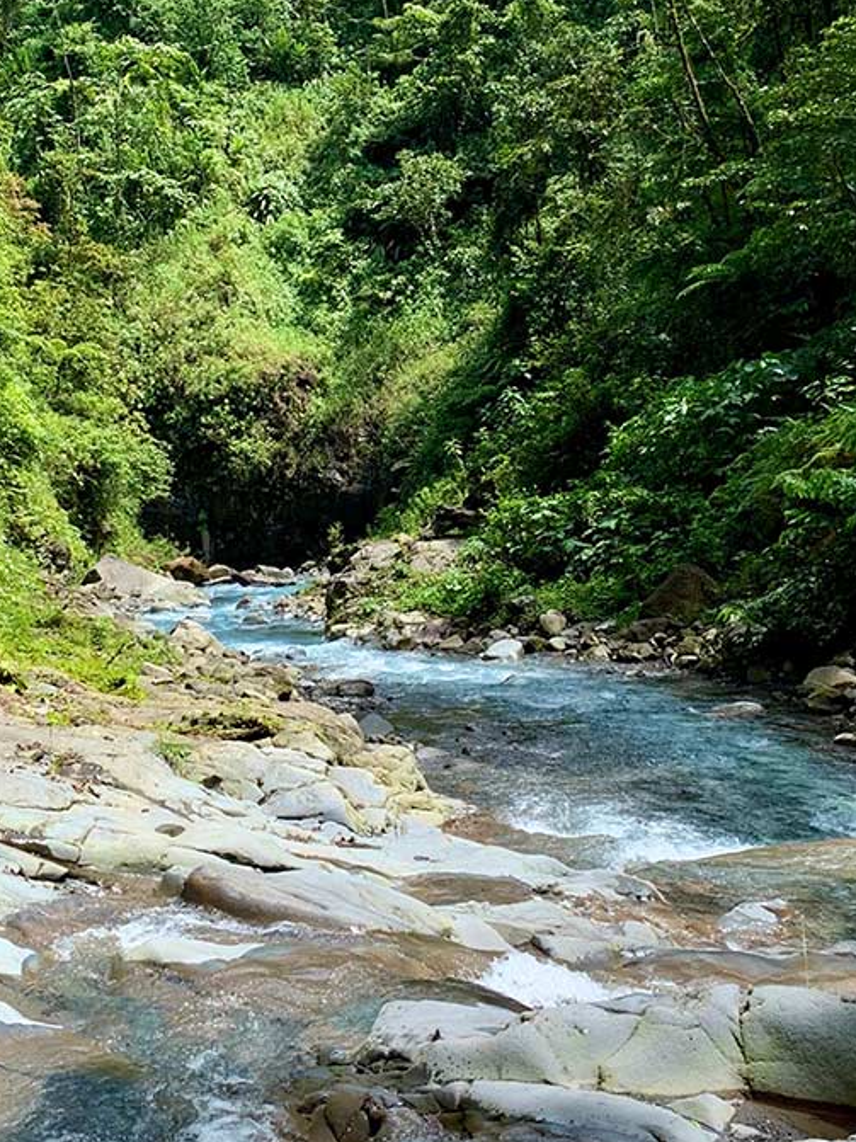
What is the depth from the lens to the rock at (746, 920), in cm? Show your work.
Edge pixels: (718, 920), (782, 920)
Physical span across the view ≈ 38.5 cm
Span in pixels = 782 − 718 = 64 px
Focal length ≈ 1120 px
Distance from the camera = focal length × physical span ÷ span in pixels = 1120 × 38.5 ÷ 64 = 673.8 cm
